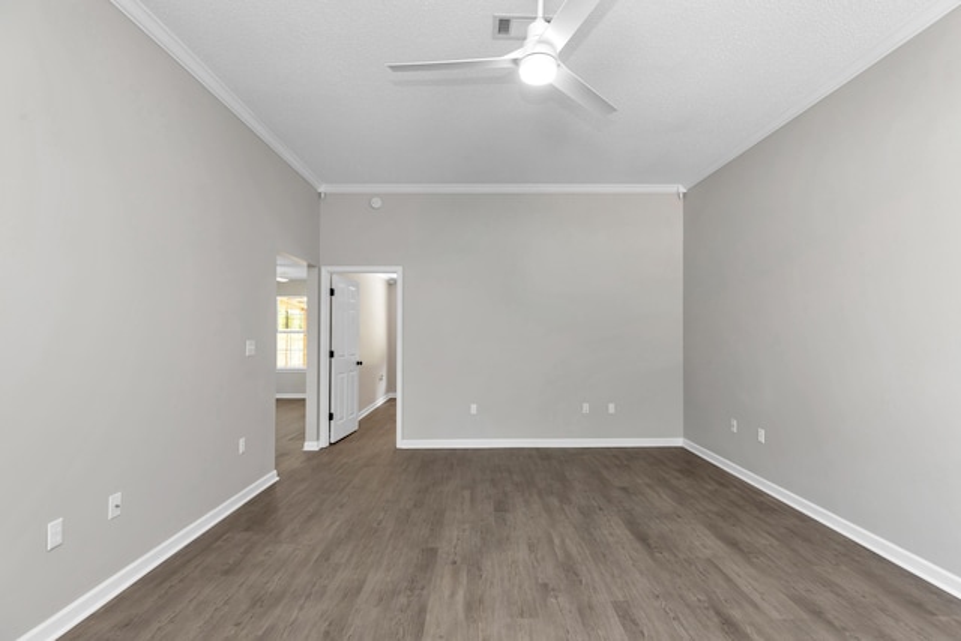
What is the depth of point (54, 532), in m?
1.874
